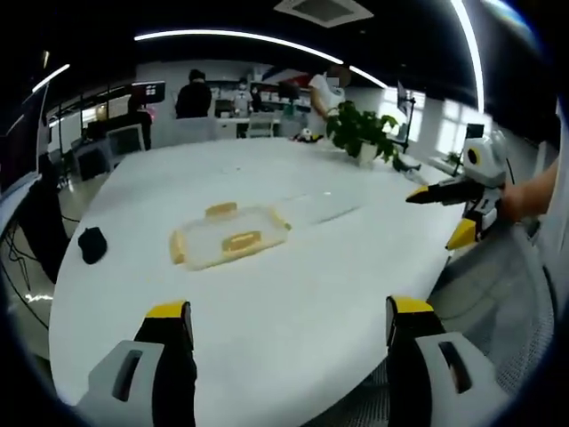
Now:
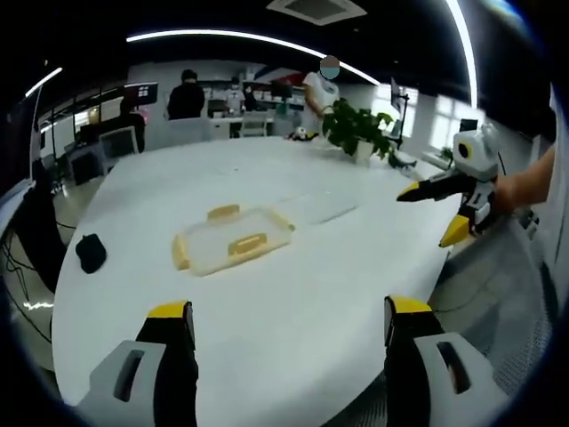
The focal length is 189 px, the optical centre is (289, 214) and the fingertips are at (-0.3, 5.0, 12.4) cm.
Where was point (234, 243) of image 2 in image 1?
[228, 239]
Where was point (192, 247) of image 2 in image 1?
[189, 243]
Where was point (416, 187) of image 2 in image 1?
[424, 190]
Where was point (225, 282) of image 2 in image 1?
[218, 277]
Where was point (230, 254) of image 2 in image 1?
[224, 250]
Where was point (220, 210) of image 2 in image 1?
[218, 207]
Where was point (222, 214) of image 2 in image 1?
[220, 212]
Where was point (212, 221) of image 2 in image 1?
[210, 218]
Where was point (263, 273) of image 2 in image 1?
[256, 270]
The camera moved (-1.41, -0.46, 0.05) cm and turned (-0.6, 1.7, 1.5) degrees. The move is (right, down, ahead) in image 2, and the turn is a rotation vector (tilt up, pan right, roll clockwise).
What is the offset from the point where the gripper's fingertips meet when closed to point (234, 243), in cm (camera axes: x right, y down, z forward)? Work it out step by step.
Same point in image 1: (228, 239)
Lens distortion: too large to triangulate
Estimated depth ≈ 24.0 cm
Right of the camera ≈ -7.2 cm
Down from the camera ≈ 3.8 cm
Offset = (right, down, depth) − fingertips = (-7.2, 3.8, 24.0) − (-0.3, 5.0, 12.4) = (-6.9, -1.2, 11.6) cm
Between the fingers? no
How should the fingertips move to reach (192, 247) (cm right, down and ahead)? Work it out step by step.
Same point in image 1: (189, 243)
Lens distortion: too large to triangulate
Estimated depth ≈ 26.5 cm
Right of the camera ≈ -15.1 cm
Down from the camera ≈ 5.3 cm
Offset = (right, down, depth) − fingertips = (-15.1, 5.3, 26.5) − (-0.3, 5.0, 12.4) = (-14.8, 0.3, 14.1) cm
Between the fingers? no
